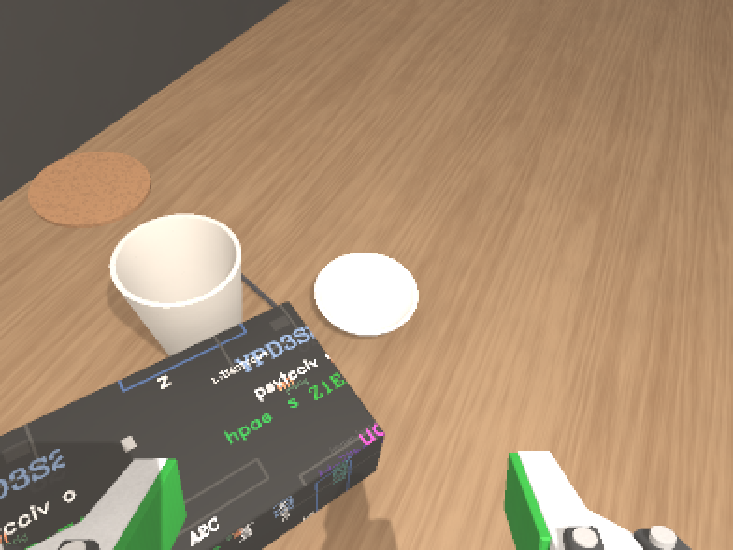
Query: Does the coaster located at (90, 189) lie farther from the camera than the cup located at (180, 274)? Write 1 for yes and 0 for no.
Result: 1
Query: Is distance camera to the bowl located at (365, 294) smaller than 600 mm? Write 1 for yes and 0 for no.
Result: 1
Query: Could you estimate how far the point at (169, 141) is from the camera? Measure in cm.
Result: 53.7
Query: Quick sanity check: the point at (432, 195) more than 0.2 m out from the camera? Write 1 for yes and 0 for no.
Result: 1
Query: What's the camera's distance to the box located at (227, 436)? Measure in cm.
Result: 28.0
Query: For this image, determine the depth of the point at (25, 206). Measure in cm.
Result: 46.6
